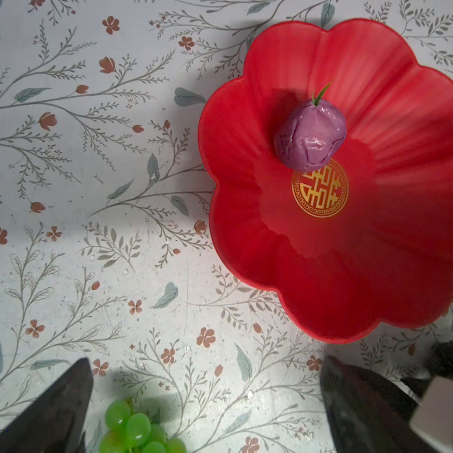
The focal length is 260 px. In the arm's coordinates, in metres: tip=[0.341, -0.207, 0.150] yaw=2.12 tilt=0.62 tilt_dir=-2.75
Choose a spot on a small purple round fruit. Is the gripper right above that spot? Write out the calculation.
Small purple round fruit: pixel (311, 134)
Spot straight below the gripper: (184, 310)
Offset right in the image ≈ 0.098 m
Offset up in the image ≈ 0.133 m
Image right, in the arm's axes = (cos(yaw), sin(yaw)) = (cos(2.12), sin(2.12)) = (-0.522, 0.853)
Image up, in the arm's axes = (-sin(yaw), cos(yaw)) = (-0.853, -0.522)
Move = offset right × image right + offset up × image up = 0.098 × (-0.522, 0.853) + 0.133 × (-0.853, -0.522) = (-0.165, 0.014) m
Target = tip + move = (0.341, -0.207) + (-0.165, 0.014) = (0.176, -0.193) m
Length of the move = √((-0.165)² + 0.014²) = 0.166 m
Lined up (within 0.02 m)? 0.166 ≥ 0.02, so no
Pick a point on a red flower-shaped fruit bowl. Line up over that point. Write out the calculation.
Red flower-shaped fruit bowl: pixel (354, 236)
Spot straight below the gripper: (184, 310)
Offset right in the image ≈ 0.167 m
Offset up in the image ≈ 0.063 m
Image right, in the arm's axes = (cos(yaw), sin(yaw)) = (cos(2.12), sin(2.12)) = (-0.522, 0.853)
Image up, in the arm's axes = (-sin(yaw), cos(yaw)) = (-0.853, -0.522)
Move = offset right × image right + offset up × image up = 0.167 × (-0.522, 0.853) + 0.063 × (-0.853, -0.522) = (-0.141, 0.110) m
Target = tip + move = (0.341, -0.207) + (-0.141, 0.110) = (0.200, -0.097) m
Length of the move = √((-0.141)² + 0.110²) = 0.179 m
Lined up to begin with (within 0.02 m)? 0.179 ≥ 0.02, so no
